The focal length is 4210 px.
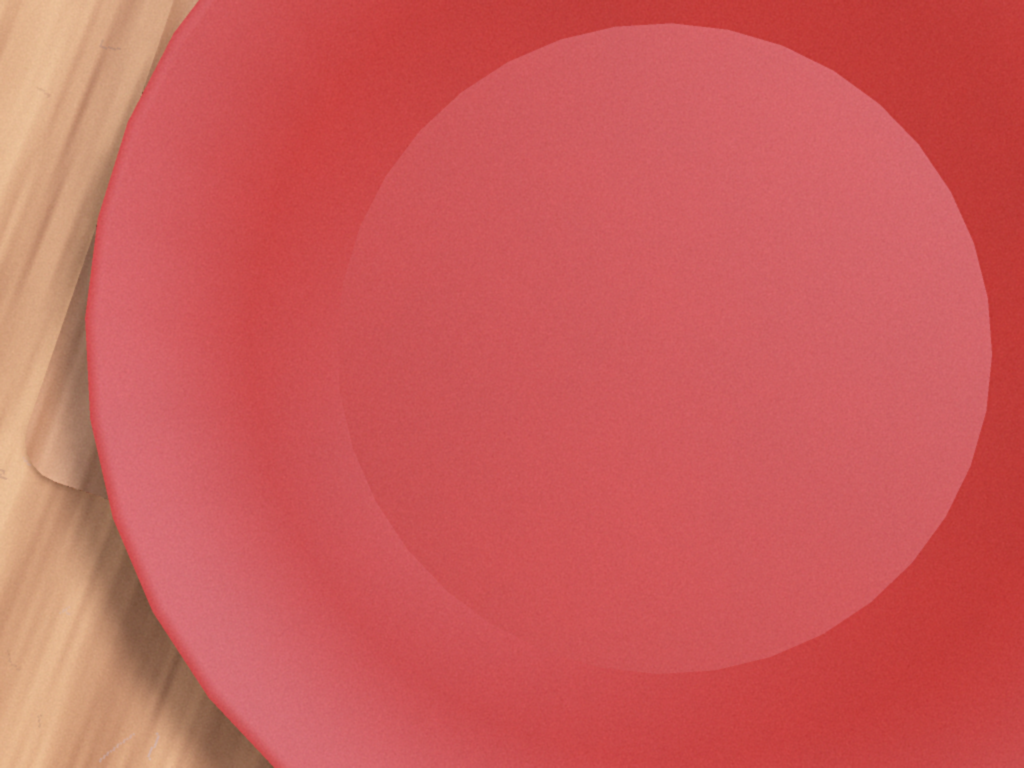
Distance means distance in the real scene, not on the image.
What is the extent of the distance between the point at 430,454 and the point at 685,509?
5.4 centimetres

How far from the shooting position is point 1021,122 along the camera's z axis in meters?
0.878

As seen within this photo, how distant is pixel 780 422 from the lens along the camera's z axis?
0.877 metres

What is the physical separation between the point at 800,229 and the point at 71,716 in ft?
0.600

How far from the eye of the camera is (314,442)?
87.4cm

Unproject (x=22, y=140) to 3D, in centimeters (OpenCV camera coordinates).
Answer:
(-10.3, -5.1, 88.9)

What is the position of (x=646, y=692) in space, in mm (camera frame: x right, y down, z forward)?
(28, 64, 870)

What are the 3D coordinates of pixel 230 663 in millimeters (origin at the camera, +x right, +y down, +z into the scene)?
(-57, 57, 853)

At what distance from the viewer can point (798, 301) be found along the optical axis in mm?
880

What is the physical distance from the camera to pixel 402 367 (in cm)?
87.8

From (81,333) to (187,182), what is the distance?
4.2 cm

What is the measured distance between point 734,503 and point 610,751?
0.058 m

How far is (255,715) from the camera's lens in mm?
851

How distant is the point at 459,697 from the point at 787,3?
6.33 inches

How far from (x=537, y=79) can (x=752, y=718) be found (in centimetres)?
14.1

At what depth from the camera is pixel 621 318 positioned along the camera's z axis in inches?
34.63

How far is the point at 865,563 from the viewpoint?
874 mm

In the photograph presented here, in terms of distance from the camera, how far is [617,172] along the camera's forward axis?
88.3 cm
